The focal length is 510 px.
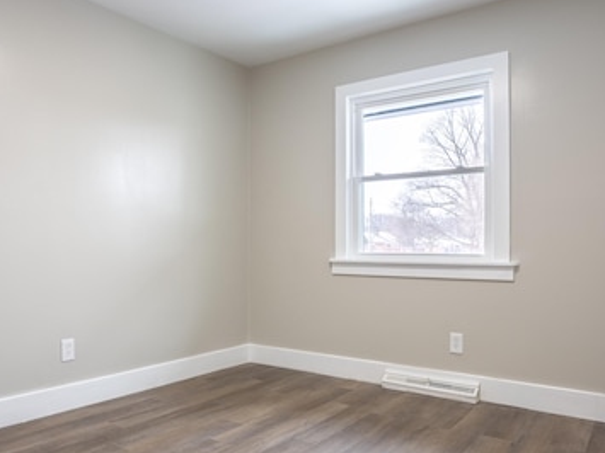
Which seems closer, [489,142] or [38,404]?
[38,404]

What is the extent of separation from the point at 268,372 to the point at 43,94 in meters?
2.45

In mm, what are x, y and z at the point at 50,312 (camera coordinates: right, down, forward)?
(-1449, 492, 2748)

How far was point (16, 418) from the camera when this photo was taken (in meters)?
2.52

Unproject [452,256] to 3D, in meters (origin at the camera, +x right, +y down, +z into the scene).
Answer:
(0.95, 0.20, 3.39)

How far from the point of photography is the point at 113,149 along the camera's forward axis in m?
3.17

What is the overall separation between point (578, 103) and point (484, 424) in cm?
183

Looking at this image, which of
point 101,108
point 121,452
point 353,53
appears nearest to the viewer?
point 121,452

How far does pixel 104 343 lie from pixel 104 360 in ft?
0.35

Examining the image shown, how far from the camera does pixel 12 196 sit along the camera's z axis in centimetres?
261

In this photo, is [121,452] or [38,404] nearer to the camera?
[121,452]

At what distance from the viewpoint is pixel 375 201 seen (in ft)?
12.3

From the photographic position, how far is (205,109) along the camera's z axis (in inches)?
154

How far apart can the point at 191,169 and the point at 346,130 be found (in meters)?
1.17

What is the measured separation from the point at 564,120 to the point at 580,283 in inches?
36.1

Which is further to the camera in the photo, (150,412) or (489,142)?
(489,142)

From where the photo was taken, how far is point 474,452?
2357 millimetres

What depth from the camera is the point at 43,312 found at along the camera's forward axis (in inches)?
107

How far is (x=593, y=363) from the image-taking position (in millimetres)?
2899

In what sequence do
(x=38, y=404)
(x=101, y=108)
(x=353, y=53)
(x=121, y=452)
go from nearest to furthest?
1. (x=121, y=452)
2. (x=38, y=404)
3. (x=101, y=108)
4. (x=353, y=53)

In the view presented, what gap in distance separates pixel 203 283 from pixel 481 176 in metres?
2.06

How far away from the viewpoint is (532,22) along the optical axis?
3.20m

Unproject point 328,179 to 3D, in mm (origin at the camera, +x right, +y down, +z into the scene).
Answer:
(173, -338, 3894)
